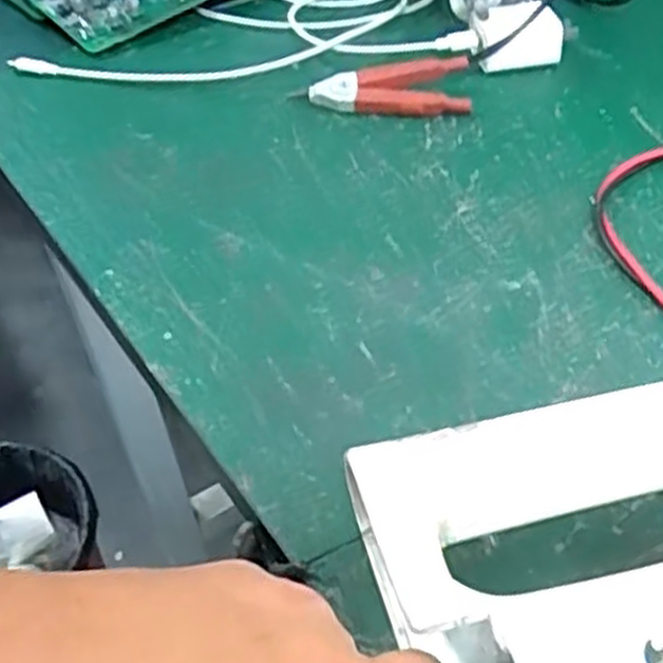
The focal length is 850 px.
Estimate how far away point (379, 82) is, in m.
0.47
